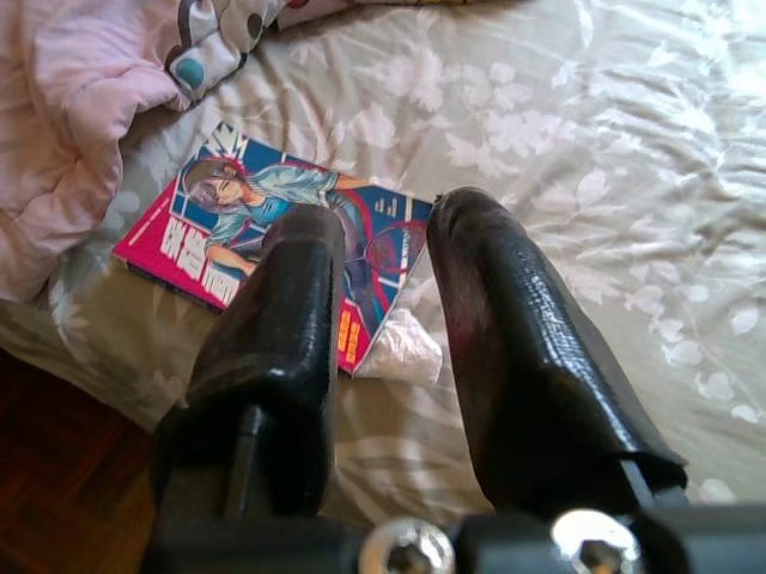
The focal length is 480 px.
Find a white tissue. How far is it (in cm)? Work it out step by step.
Location: (405, 353)
Opposite edges: (376, 338), (438, 372)
Size in pixels = √((438 − 376)² + (372 − 338)²) = 71 px
Physical size ≈ 4.8 cm
Depth = focal length × physical size ÷ size in pixels = 480 × 4.8 ÷ 71 = 32.5 cm
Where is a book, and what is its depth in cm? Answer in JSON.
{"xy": [195, 242], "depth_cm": 35.8}
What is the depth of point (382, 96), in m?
0.459
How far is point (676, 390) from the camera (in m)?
0.326
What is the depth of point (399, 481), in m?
0.315
